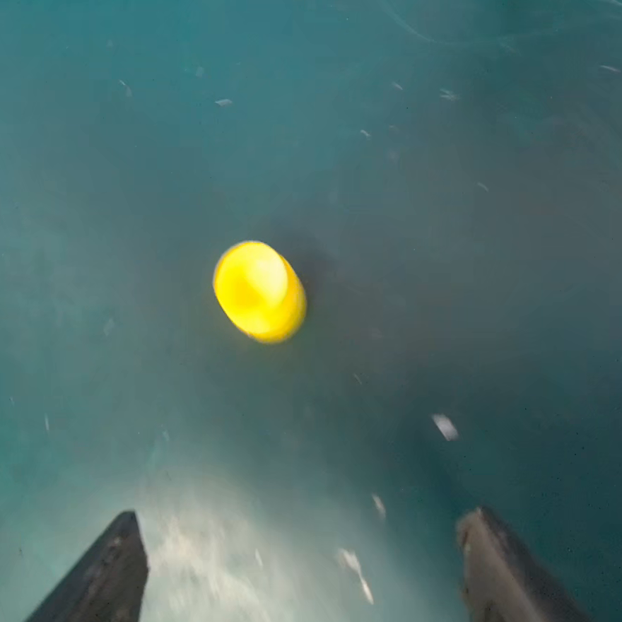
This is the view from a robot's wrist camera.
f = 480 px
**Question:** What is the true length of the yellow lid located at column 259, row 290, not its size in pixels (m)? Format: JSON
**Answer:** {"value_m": 0.043}

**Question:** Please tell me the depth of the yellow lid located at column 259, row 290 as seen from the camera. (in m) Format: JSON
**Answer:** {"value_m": 0.186}

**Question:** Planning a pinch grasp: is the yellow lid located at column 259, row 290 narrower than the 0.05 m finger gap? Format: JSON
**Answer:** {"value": true}

